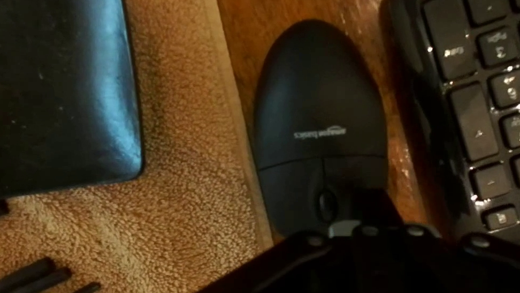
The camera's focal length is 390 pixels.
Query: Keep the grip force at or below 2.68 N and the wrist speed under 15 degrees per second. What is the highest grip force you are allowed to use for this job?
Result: The highest grip force allowed is 2.68 N.
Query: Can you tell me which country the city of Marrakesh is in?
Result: Marrakesh is in Morocco.
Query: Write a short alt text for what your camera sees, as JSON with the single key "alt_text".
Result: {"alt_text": "Dark computer accessories on a wooden surface beside a tan, fuzzy cloth, seen from a robot's gripper camera"}
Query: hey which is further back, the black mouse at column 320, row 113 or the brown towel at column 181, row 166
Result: The brown towel
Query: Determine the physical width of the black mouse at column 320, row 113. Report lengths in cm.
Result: 6.1 centimetres
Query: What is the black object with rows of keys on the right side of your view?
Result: It is a computer keyboard.
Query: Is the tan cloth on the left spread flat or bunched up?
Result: Spread flat
